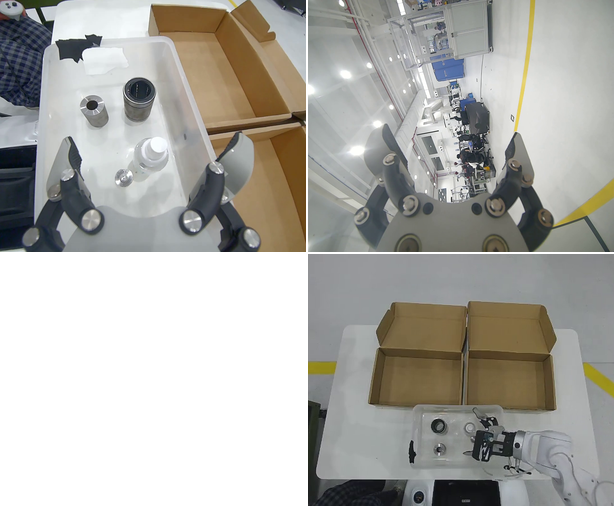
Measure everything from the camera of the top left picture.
what is distance between the bin at x=190, y=102 and the large cylinder at x=139, y=100
Answer in cm. Answer: 7.5cm.
Does the large cylinder at x=139, y=100 fall at a range of less than 9.3cm from the camera? Answer: No.
Which is the closer of the two, point x=128, y=212 or point x=288, y=134? Answer: Point x=128, y=212.
